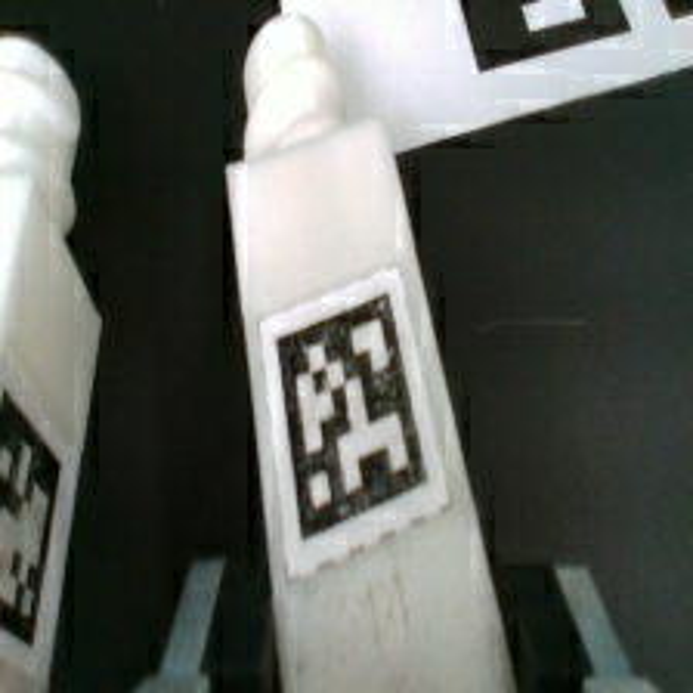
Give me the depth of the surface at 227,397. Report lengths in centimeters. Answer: 10.9 centimeters
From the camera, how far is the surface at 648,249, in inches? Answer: 4.8 inches
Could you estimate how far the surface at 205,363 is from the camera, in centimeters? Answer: 11.2 centimeters
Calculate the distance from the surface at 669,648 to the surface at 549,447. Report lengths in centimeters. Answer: 3.1 centimeters
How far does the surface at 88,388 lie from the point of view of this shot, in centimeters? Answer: 10.9 centimeters
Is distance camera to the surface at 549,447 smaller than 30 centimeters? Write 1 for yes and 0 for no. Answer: 1
